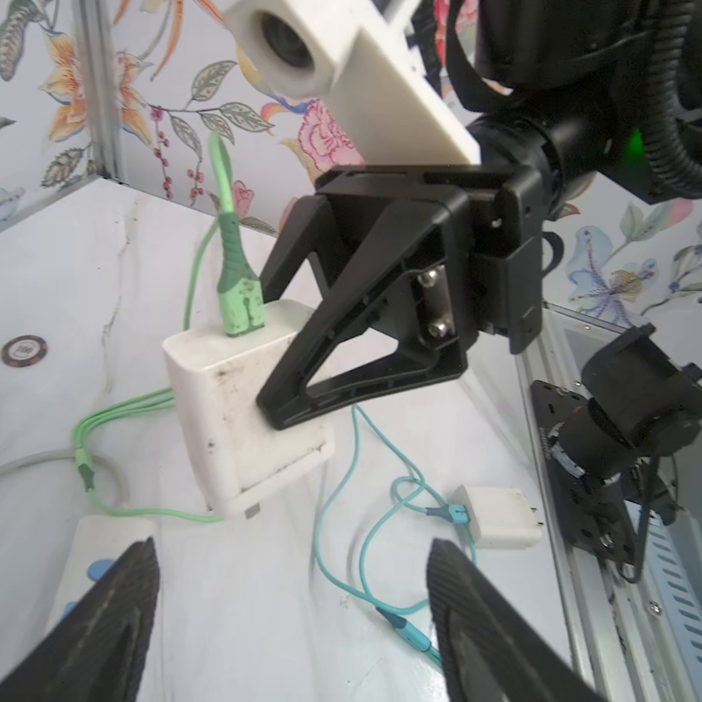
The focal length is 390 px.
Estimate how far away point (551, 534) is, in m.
0.368
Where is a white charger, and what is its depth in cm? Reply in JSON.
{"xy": [224, 389], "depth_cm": 11.5}
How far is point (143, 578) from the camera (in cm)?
8.9
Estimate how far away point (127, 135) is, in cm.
70.2
